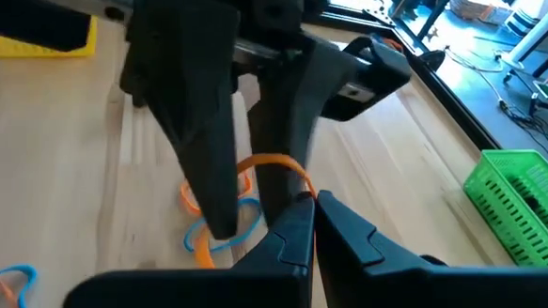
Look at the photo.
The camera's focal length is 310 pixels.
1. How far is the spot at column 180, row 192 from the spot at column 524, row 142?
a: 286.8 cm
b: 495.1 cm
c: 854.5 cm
a: 286.8 cm
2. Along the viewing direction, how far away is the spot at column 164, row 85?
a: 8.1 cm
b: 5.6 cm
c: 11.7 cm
c: 11.7 cm
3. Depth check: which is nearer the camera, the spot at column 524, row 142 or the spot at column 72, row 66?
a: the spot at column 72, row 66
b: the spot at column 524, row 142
a: the spot at column 72, row 66
